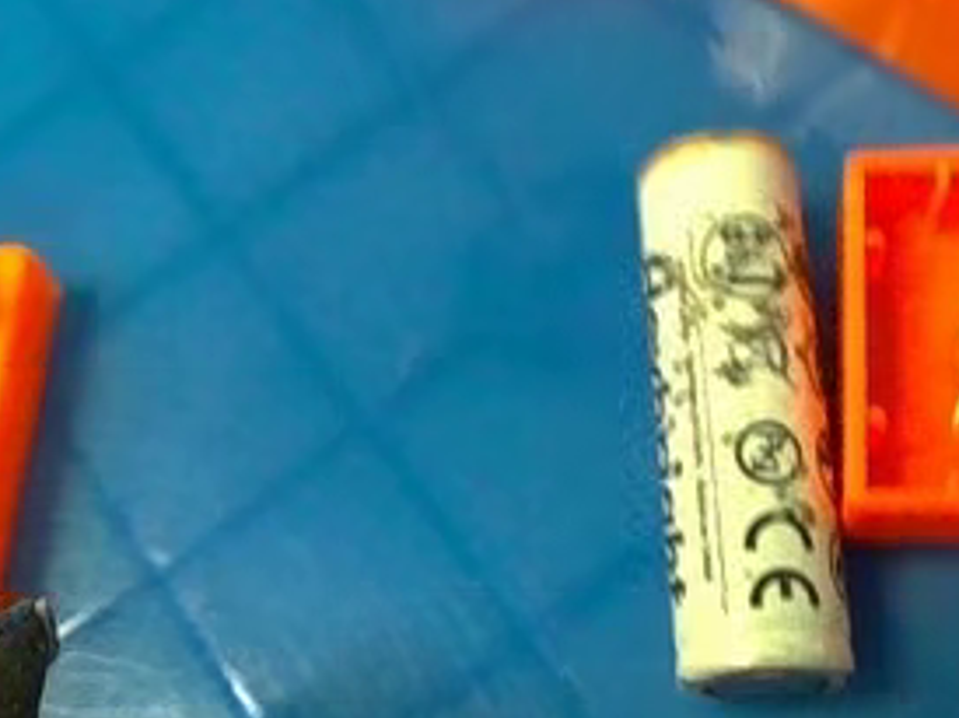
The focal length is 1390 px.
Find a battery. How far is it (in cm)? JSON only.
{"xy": [747, 474], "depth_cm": 11.8}
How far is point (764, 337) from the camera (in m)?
0.12
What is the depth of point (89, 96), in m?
0.16
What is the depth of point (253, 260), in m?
0.15
